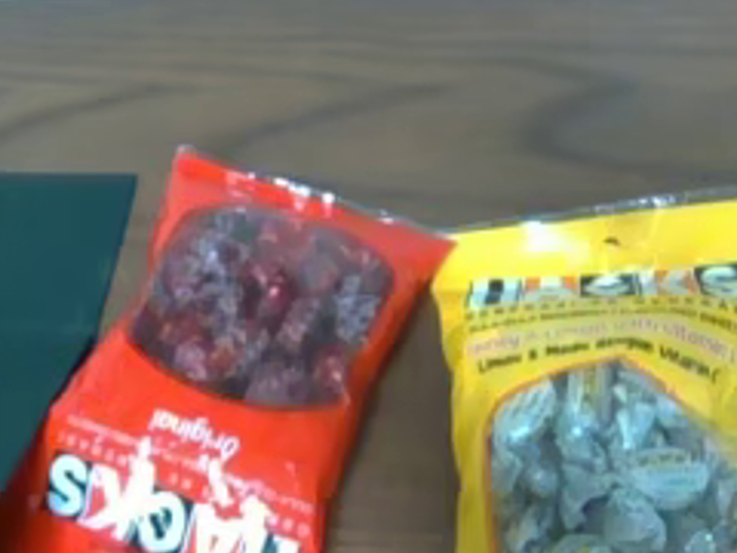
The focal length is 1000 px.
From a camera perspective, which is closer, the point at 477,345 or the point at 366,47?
the point at 477,345

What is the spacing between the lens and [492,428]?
0.310m

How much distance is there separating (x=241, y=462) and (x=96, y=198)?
153 mm

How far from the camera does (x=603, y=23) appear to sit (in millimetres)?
449

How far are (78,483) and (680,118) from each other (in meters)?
0.271

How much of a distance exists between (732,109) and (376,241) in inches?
6.32

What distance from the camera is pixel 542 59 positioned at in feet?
1.438

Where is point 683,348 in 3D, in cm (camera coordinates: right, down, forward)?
(9.4, 2.3, 31.8)

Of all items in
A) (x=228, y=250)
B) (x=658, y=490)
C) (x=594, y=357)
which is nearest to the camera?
(x=658, y=490)

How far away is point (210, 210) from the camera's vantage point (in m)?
0.361

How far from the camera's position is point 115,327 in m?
0.335

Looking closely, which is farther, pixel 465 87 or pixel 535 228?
pixel 465 87

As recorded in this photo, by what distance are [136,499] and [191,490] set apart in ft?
0.062

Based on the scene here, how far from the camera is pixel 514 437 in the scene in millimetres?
306

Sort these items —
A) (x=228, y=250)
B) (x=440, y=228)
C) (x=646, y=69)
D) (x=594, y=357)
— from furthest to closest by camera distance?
(x=646, y=69)
(x=440, y=228)
(x=228, y=250)
(x=594, y=357)

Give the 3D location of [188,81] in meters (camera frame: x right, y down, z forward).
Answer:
(-0.081, -0.086, 0.443)

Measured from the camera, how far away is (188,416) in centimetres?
31.3

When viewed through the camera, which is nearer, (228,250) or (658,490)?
(658,490)

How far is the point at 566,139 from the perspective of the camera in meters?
0.413

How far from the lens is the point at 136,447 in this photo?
311 mm

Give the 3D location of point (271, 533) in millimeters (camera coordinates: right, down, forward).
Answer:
(-30, 79, 301)

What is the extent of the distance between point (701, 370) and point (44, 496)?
211 mm

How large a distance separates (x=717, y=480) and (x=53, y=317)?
237 millimetres
